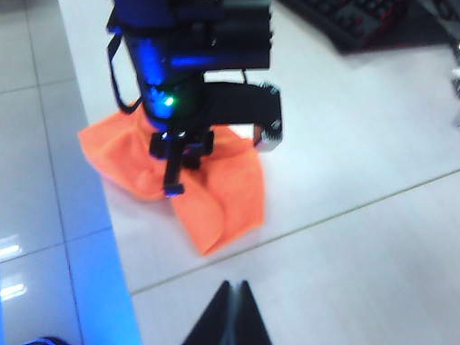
[request] Is the crumpled orange microfibre rag near x=209, y=192 left or right of the gripper, and by how much?
1) 2.5 inches to the left
2) 2.5 inches to the right
[reply] 1
[request] What's the along-axis gap between the gripper tips and the crumpled orange microfibre rag near x=209, y=192?
1) 10.5 inches
2) 18.2 inches
3) 31.5 inches
[reply] 1
